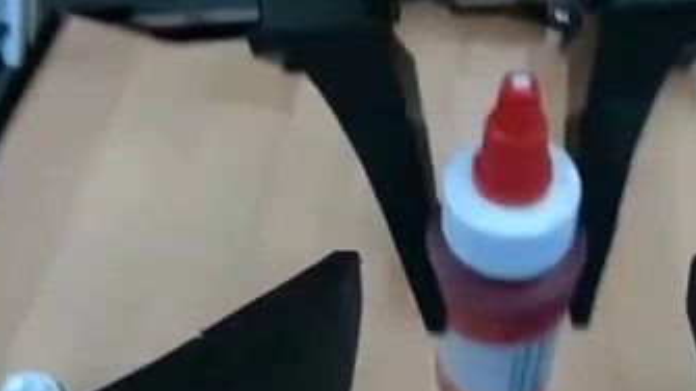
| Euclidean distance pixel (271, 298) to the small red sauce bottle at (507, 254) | 0.053 m |
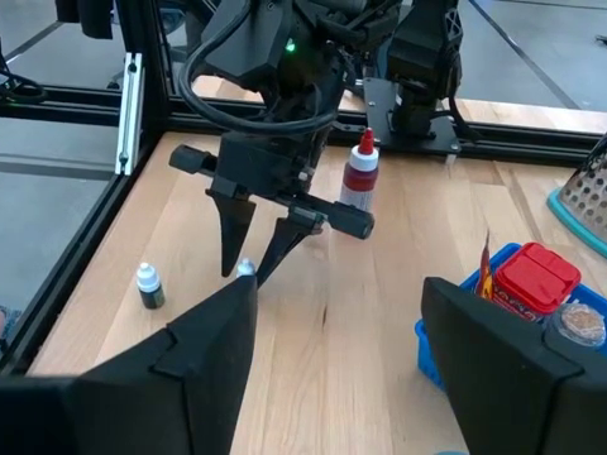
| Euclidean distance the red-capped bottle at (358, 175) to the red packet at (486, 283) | 0.160 m |
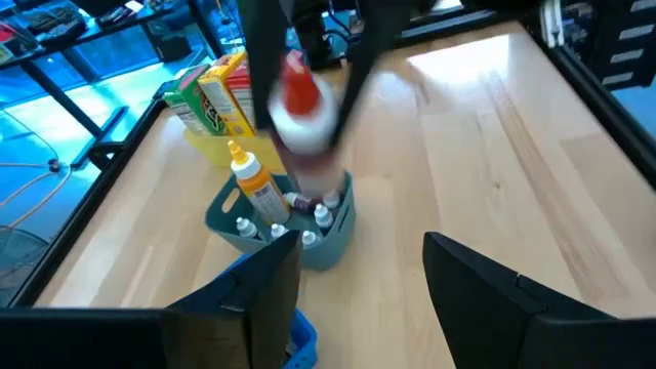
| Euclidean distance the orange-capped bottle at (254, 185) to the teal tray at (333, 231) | 0.099 m |
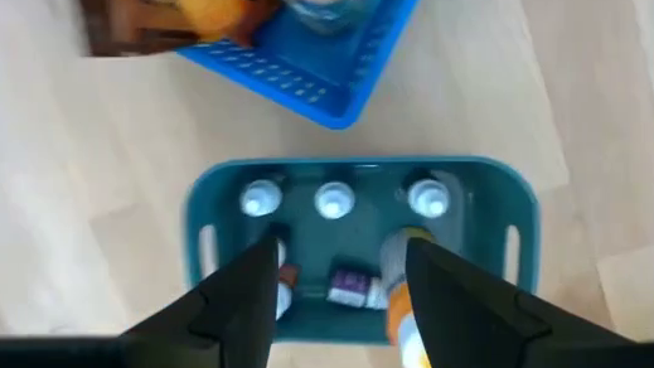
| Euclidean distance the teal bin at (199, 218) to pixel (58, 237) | 0.135 m |
